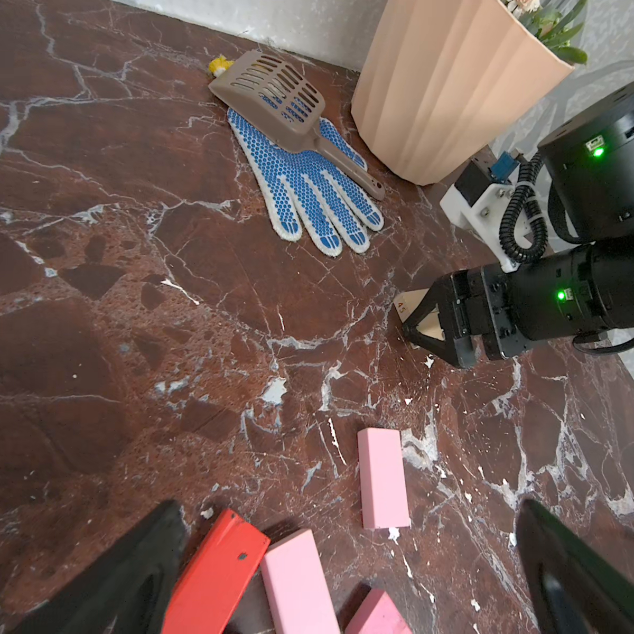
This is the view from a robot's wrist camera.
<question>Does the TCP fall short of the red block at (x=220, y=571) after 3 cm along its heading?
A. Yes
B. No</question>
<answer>A. Yes</answer>
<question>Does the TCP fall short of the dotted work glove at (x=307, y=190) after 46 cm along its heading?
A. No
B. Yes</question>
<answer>A. No</answer>
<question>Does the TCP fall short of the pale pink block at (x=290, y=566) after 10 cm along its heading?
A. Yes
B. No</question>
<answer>B. No</answer>
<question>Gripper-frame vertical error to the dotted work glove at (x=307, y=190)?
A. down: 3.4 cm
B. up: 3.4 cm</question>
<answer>B. up: 3.4 cm</answer>
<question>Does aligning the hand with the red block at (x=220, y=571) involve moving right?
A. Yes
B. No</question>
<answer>B. No</answer>
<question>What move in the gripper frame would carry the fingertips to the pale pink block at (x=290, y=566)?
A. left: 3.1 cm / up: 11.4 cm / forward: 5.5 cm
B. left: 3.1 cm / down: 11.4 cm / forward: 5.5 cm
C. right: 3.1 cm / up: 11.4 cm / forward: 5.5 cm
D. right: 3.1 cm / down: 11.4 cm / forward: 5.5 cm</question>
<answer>B. left: 3.1 cm / down: 11.4 cm / forward: 5.5 cm</answer>
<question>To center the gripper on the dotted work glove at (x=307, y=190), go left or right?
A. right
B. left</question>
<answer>B. left</answer>
